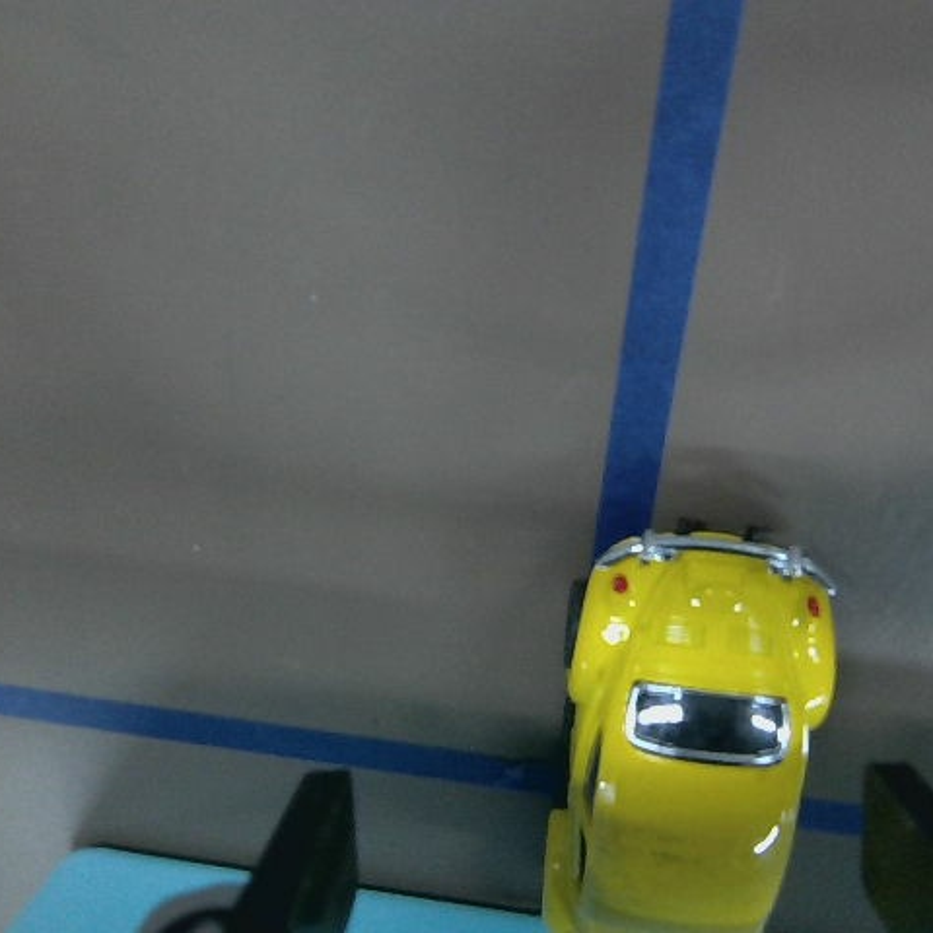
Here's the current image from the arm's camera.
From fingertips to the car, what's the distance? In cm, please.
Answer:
The distance from the fingertips to the car is 4 centimetres.
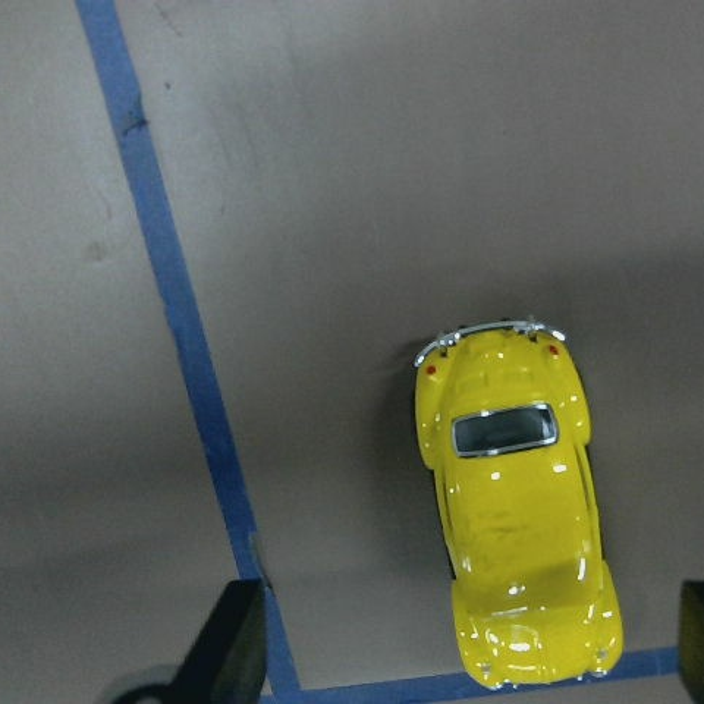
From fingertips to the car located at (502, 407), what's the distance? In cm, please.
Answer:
The distance from the fingertips to the car is 5 centimetres.
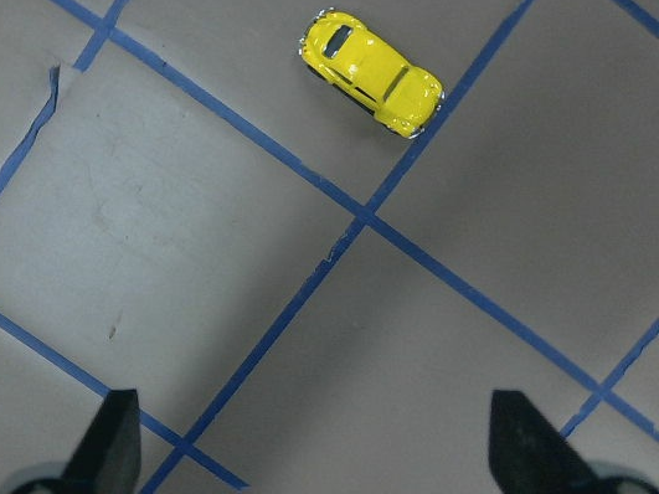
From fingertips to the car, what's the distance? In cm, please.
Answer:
The distance from the fingertips to the car is 29 centimetres.
